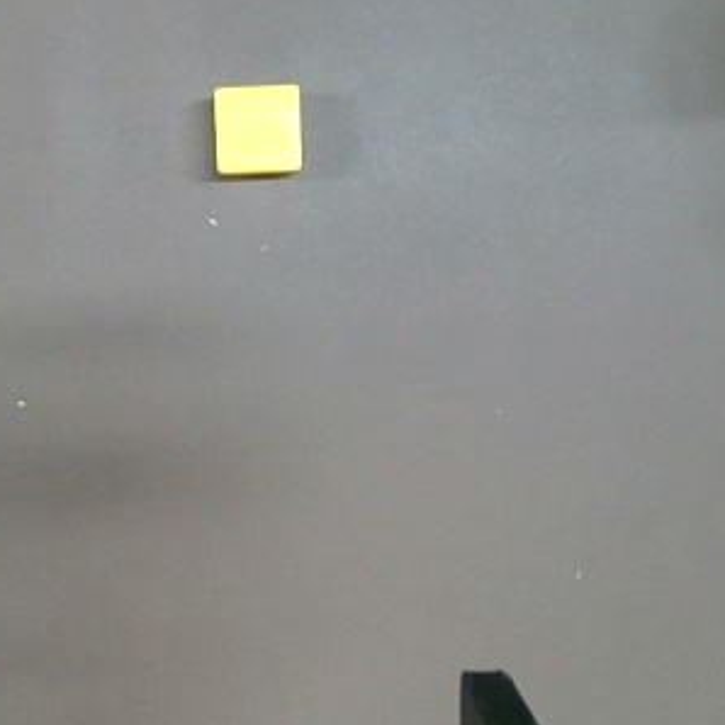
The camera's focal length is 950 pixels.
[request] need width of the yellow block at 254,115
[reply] 48 mm.
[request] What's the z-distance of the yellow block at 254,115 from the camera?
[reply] 547 mm.
